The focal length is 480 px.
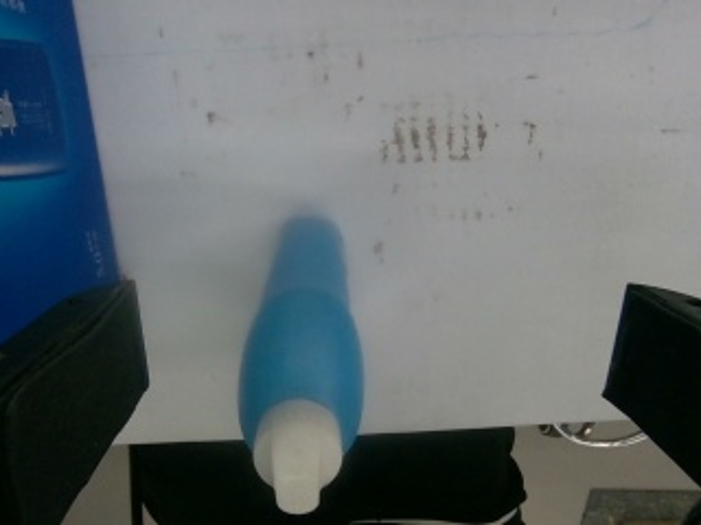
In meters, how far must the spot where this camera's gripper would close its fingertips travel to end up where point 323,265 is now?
0.160

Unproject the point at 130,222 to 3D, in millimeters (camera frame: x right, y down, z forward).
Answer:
(-155, -29, 327)

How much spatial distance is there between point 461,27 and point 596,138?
0.398 ft

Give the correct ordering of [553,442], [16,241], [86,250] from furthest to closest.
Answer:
[553,442] → [86,250] → [16,241]

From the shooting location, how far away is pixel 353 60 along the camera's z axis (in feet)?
1.004

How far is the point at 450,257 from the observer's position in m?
0.354

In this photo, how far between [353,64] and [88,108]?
0.174 meters

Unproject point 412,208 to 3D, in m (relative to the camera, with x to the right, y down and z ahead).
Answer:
(0.044, -0.038, 0.340)

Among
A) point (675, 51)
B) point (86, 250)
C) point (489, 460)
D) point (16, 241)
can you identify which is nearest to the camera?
point (16, 241)

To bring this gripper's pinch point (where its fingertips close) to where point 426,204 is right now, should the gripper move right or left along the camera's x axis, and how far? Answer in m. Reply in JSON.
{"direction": "right", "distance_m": 0.049}

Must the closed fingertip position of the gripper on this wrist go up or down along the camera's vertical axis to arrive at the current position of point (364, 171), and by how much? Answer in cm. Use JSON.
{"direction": "up", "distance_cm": 7.0}

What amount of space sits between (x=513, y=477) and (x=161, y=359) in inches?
17.32

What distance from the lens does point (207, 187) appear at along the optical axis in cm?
32.4

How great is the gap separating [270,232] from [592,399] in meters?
0.298

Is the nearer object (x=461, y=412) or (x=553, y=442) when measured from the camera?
(x=461, y=412)

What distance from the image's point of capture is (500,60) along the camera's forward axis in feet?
1.027

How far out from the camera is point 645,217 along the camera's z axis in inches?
13.94

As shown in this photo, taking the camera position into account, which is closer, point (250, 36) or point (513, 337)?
point (250, 36)

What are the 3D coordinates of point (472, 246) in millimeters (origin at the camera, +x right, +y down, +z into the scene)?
(88, -12, 352)

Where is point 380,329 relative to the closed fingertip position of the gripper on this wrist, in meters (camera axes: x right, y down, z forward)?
(0.018, 0.044, 0.255)

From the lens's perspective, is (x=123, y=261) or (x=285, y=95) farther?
(x=123, y=261)

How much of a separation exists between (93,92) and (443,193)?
0.798 ft

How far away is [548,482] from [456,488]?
94.0 centimetres

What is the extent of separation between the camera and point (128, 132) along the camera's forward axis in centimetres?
30.8

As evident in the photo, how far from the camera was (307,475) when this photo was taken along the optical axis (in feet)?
0.552

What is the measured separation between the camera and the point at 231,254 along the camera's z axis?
1.118 feet

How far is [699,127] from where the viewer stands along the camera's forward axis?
0.337 m
